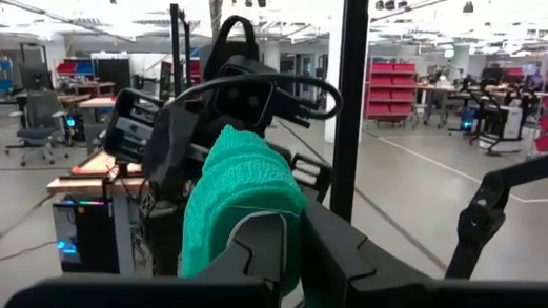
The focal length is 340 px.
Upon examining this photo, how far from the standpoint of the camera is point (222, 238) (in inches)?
3.60

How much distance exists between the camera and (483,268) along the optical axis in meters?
2.60

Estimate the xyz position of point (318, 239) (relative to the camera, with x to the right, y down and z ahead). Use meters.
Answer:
(0.010, 0.019, 0.076)

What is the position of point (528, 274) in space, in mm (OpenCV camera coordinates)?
(1832, 872, 2526)

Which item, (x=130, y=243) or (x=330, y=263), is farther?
(x=130, y=243)

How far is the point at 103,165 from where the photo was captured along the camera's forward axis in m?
2.04

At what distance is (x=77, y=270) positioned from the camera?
6.936 ft

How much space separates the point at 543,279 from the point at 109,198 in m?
2.97

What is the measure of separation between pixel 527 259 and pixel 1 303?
3628 mm

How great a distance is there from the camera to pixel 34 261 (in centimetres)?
220.5

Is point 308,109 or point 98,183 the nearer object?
point 308,109

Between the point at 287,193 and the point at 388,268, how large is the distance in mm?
37

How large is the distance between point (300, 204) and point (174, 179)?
174 mm

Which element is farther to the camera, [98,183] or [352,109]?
[98,183]

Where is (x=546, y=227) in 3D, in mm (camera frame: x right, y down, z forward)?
(2519, 682, 3253)

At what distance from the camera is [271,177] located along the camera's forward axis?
9.7 centimetres

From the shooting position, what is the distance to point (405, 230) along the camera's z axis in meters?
3.05

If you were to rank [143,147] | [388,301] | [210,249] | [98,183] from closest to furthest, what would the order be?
[388,301]
[210,249]
[143,147]
[98,183]

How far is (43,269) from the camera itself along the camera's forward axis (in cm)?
212.7

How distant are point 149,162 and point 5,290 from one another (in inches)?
92.65

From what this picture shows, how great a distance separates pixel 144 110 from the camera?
0.873 ft

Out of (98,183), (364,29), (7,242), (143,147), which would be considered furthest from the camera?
(7,242)

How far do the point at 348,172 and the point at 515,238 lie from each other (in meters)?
3.20
